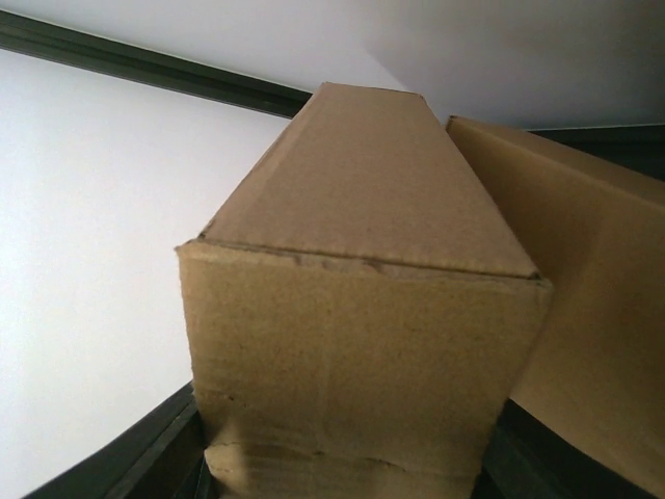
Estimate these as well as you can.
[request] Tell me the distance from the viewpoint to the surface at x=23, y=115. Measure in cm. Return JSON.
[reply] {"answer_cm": 39.7}
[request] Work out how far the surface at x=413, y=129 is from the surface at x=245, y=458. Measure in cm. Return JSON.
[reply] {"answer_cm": 9.1}
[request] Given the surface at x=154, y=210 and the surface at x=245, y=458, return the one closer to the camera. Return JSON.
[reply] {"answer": "surface at x=245, y=458"}
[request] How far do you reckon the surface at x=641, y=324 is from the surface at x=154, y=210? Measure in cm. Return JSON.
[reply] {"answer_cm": 44.7}
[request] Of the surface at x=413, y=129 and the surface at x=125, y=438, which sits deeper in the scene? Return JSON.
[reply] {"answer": "surface at x=413, y=129"}
